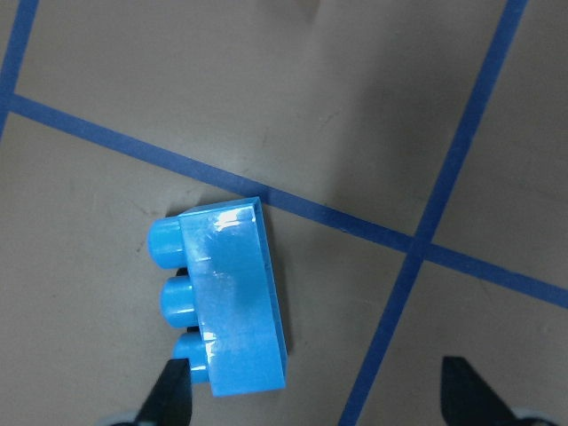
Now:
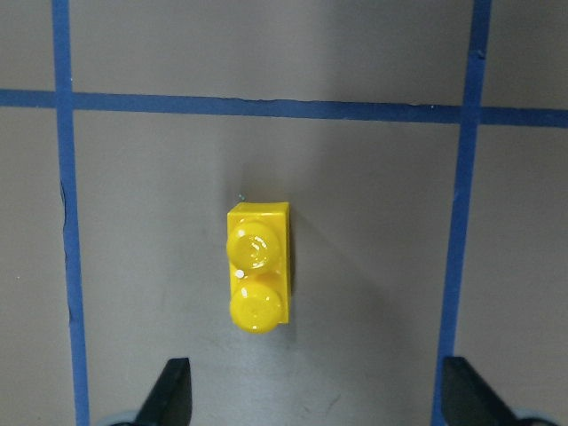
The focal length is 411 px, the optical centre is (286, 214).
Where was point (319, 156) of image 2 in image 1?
out of view
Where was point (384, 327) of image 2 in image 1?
[428, 28]
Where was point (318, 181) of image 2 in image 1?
out of view
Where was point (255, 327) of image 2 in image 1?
out of view
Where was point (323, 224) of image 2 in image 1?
out of view
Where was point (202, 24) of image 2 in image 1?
out of view
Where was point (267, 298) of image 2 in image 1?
out of view
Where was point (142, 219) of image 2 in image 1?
out of view
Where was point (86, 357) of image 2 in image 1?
out of view
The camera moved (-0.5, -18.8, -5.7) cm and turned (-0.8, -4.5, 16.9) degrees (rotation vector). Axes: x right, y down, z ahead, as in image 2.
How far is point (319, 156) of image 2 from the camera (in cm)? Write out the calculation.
Same point in image 1: out of view, so can't triangulate
Depth by eye ≈ 24.4 cm
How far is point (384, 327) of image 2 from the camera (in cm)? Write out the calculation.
Same point in image 1: (428, 28)
Lens distortion: small
Corrected for the turn = (428, 28) rotated by (0.8, 4.5, -16.9) degrees = (402, -23)
Shift in y = -23 - 327 = -350 px
Pixels from centre = -23 - 214 = -237 px
Depth = (focal length × move down - pixels from centre × move ahead) / shift = (411 × (-18.8) - (-237) × (-5.7)) / (-350) = (-7726.8 - 1350.9) / (-350) = -9077.7 / (-350) = 25.9 cm
